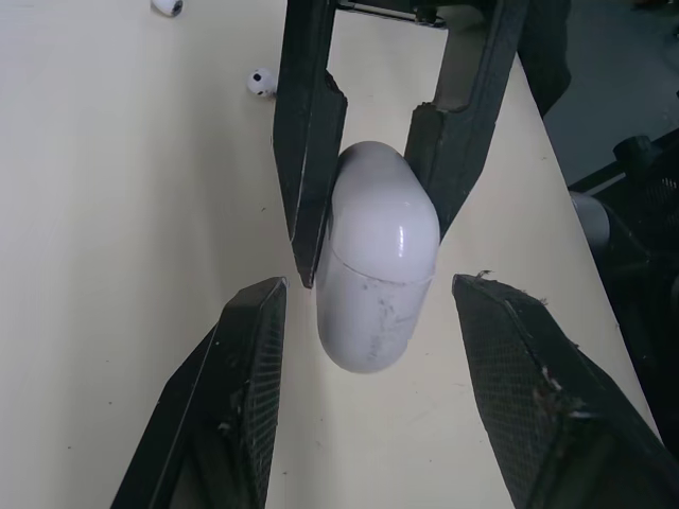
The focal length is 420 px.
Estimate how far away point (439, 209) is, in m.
0.090
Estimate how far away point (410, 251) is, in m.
0.076
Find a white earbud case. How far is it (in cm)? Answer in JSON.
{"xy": [378, 277], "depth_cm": 7.6}
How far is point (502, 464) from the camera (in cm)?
7.6
